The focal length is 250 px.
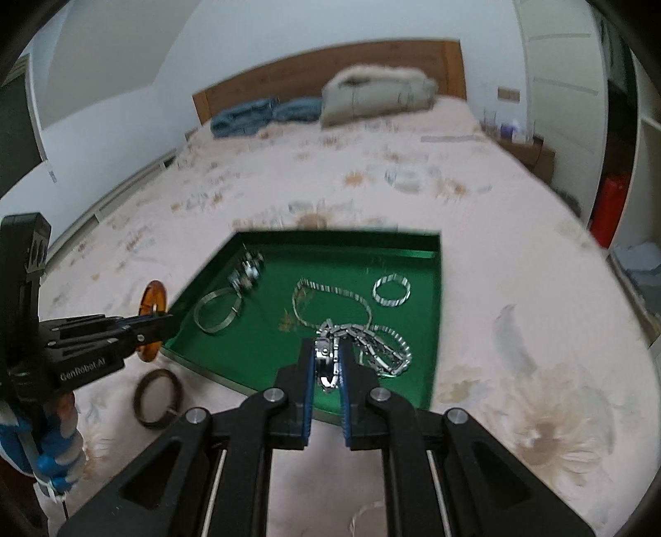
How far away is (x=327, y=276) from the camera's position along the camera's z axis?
0.301 meters

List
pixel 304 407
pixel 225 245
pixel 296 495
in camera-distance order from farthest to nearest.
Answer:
1. pixel 225 245
2. pixel 296 495
3. pixel 304 407

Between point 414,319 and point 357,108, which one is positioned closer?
point 414,319

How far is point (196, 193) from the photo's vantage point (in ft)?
2.336

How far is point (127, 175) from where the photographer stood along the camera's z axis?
1.388 meters

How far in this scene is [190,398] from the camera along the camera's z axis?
0.206m

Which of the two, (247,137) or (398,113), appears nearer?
(398,113)

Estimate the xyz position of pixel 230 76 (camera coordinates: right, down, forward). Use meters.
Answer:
(-0.669, -1.404, 1.255)

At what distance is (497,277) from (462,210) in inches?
6.48

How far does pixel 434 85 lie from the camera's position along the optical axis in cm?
83.2

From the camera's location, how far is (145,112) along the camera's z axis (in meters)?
1.356

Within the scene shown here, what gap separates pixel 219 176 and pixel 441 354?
88.5cm

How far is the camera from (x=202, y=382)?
0.219 m

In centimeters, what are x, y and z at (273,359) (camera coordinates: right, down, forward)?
(-5.1, 7.8, 23.2)

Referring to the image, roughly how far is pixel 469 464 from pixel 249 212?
0.514 m

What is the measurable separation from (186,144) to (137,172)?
0.610m

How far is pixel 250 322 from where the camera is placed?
10.71 inches

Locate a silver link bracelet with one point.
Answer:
[331, 335]

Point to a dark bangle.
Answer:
[159, 399]
